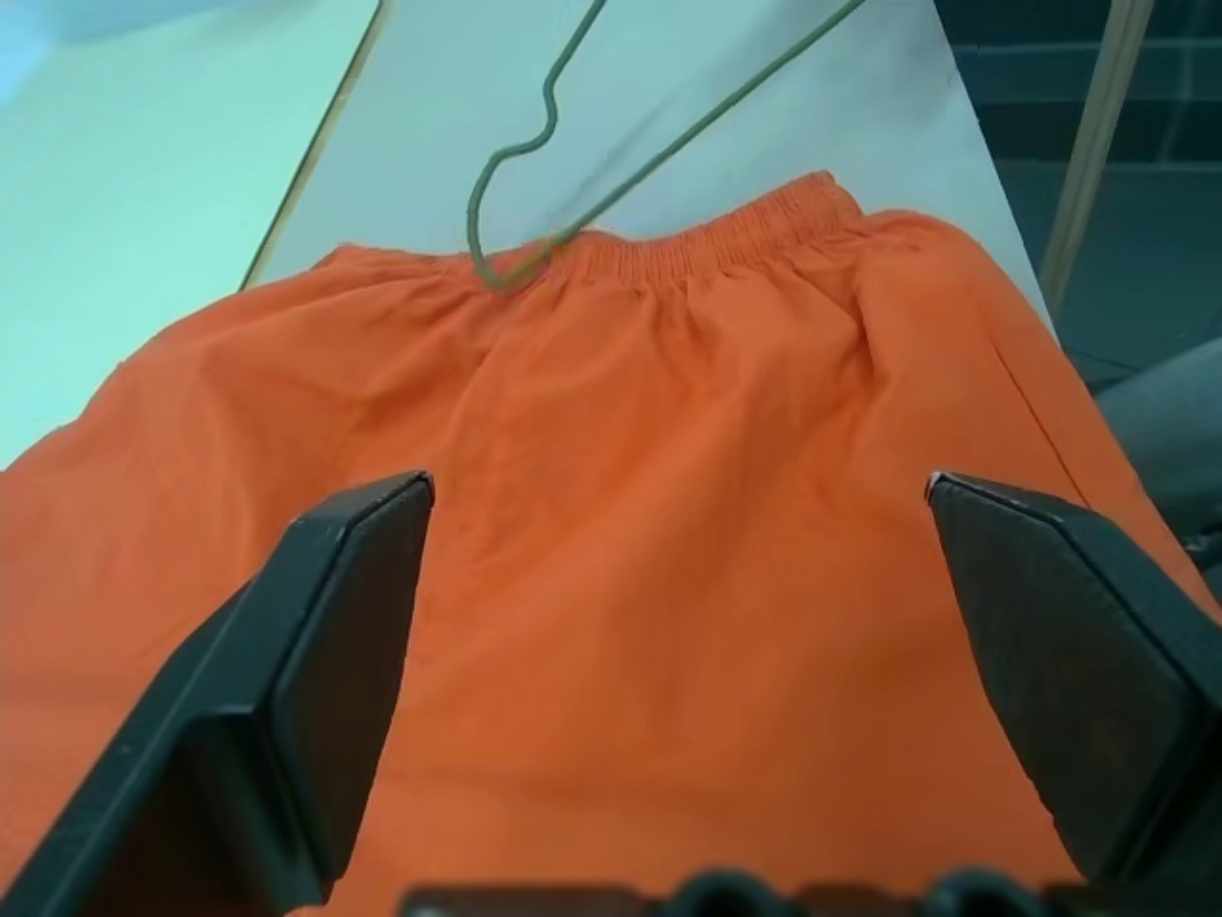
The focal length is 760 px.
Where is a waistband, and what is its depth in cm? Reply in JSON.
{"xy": [808, 209], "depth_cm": 31.7}
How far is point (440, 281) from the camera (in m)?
0.353
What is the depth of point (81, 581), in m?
0.305
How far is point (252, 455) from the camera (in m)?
0.315
